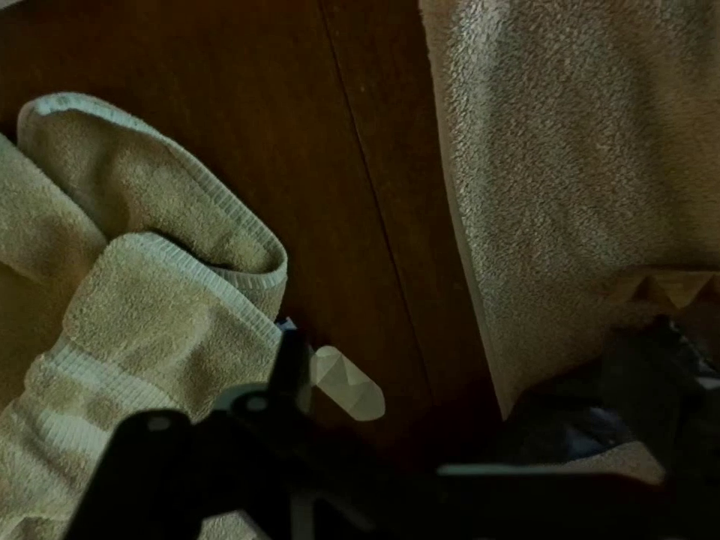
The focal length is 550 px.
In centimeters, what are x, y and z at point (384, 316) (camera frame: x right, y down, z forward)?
(1.9, 3.6, 42.6)

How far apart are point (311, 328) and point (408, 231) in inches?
4.67

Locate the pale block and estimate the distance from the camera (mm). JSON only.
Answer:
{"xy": [347, 385], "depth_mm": 456}

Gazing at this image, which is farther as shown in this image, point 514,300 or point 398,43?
point 514,300

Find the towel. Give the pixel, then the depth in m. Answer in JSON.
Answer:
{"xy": [160, 316], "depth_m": 0.390}

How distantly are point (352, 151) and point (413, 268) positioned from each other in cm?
9.6

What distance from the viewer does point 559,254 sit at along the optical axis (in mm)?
369

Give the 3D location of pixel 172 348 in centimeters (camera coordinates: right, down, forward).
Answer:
(-13.8, 5.8, 40.5)

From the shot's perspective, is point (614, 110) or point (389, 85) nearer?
point (614, 110)

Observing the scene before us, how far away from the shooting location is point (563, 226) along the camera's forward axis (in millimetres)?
362

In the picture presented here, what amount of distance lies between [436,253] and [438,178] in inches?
2.14

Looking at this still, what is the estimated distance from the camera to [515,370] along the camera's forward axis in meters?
0.411

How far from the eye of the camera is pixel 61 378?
0.374 m

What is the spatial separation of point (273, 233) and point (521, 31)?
21.7 centimetres

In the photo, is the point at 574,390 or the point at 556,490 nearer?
the point at 556,490

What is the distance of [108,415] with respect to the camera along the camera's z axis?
15.79 inches

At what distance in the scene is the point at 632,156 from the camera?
33.2cm

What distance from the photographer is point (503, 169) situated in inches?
13.96

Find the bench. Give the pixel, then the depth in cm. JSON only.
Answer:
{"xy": [286, 150], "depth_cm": 38.7}

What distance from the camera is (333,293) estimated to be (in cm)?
42.8
